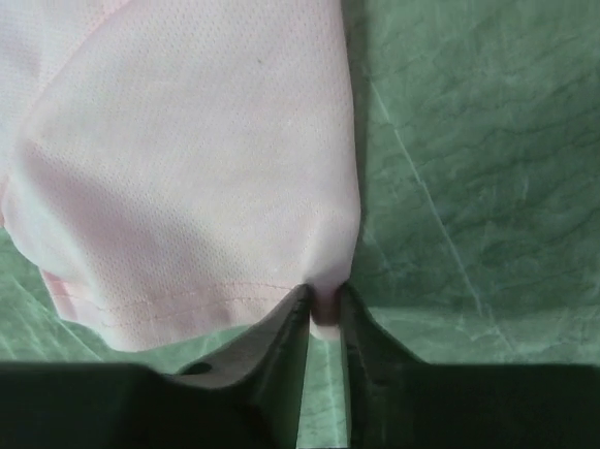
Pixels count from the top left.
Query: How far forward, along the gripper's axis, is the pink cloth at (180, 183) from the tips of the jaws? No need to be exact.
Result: 19 mm
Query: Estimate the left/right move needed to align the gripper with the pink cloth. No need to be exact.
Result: left 47 mm
